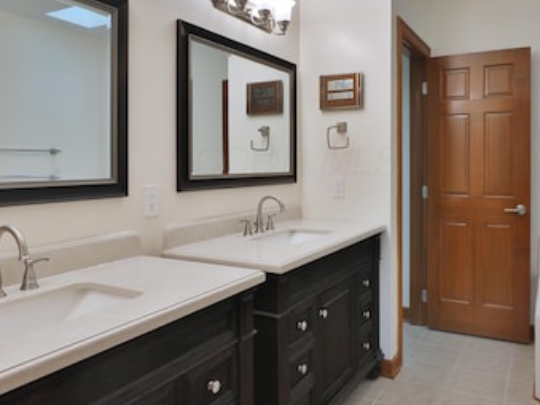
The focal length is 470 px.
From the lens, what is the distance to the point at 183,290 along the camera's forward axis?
1363 millimetres

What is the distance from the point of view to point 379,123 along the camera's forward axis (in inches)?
105

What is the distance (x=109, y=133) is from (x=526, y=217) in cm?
268

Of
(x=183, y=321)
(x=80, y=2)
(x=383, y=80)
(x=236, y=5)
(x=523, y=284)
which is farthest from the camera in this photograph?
(x=523, y=284)

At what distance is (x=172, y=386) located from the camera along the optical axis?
1.30 m

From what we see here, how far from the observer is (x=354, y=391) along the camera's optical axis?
2.56 meters

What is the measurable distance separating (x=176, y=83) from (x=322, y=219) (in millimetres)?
1295

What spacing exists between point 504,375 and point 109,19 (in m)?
2.74

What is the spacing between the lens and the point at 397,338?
2.82 meters

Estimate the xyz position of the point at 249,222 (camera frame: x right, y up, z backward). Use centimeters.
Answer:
(-10, -9, -236)

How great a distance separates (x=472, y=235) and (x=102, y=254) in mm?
2558

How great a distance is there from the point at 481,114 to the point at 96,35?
2.56 metres

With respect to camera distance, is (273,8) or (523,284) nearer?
(273,8)

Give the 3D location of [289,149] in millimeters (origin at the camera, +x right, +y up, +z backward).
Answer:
(120, 323, -2800)

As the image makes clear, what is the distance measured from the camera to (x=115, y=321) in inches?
44.4

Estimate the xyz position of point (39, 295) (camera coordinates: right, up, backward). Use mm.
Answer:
(-624, -248, -1360)

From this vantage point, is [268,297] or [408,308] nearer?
[268,297]

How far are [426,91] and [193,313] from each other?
266 centimetres

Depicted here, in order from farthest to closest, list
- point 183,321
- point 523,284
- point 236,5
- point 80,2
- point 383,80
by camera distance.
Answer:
1. point 523,284
2. point 383,80
3. point 236,5
4. point 80,2
5. point 183,321

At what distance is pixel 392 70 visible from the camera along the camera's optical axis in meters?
2.63

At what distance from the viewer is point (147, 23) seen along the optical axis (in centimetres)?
184

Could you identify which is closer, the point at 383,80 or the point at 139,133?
the point at 139,133

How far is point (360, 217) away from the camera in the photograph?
2.78m
